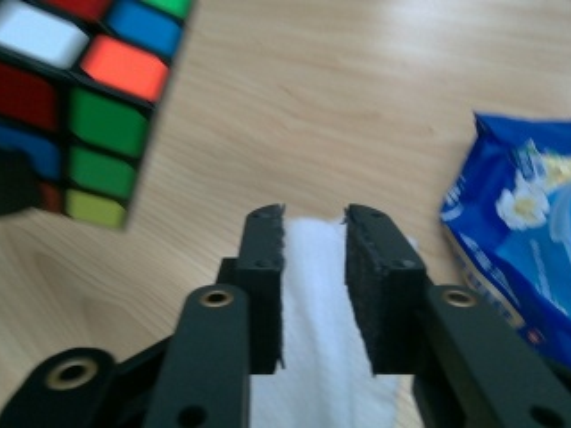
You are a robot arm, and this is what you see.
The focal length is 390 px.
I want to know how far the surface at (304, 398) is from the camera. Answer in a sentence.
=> The camera is 16 cm from the surface at (304, 398).
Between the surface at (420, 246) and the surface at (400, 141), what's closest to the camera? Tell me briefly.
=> Closer: the surface at (420, 246)
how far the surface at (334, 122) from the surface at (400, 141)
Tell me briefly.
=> Roughly 5 cm.
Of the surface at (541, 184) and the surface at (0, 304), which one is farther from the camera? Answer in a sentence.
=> It would be the surface at (0, 304).
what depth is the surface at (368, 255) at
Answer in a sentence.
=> The depth is 8 cm.
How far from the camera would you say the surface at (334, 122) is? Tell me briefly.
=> Roughly 29 cm.
